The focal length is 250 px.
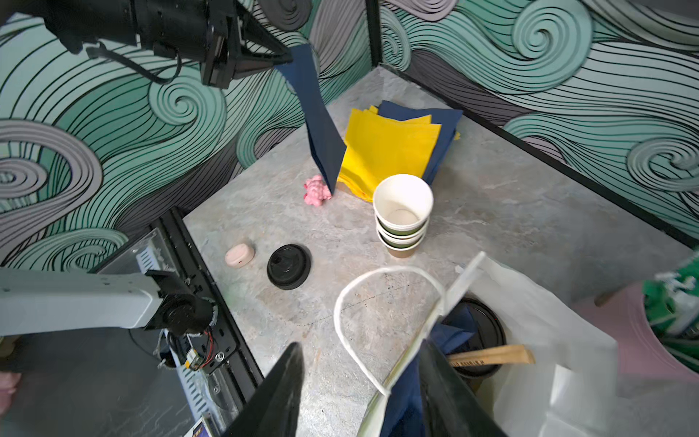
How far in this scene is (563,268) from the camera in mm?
452

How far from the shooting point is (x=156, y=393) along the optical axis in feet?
1.521

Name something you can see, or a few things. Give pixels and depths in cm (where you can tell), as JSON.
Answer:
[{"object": "wrapped wooden stirrer", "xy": [492, 355], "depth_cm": 23.2}, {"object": "navy napkin", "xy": [321, 132]}]

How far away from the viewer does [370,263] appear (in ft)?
1.676

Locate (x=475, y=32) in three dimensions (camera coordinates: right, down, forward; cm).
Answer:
(25.3, -37.4, 53.7)

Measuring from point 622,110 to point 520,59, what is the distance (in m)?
0.197

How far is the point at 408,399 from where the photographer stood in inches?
7.08

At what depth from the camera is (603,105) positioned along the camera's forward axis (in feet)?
1.465

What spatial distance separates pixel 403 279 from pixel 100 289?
1.489ft

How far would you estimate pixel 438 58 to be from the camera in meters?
0.648

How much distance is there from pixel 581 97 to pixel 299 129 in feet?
2.107

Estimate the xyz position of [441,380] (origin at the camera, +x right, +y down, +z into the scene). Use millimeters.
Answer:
(24, 45, 72)

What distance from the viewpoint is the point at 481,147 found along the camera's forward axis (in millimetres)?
589

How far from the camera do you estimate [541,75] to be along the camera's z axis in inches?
19.36

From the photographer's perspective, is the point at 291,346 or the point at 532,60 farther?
the point at 532,60

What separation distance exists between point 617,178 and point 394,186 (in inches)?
18.93

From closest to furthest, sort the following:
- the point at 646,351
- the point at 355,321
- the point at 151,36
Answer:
1. the point at 151,36
2. the point at 646,351
3. the point at 355,321

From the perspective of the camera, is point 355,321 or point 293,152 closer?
point 355,321
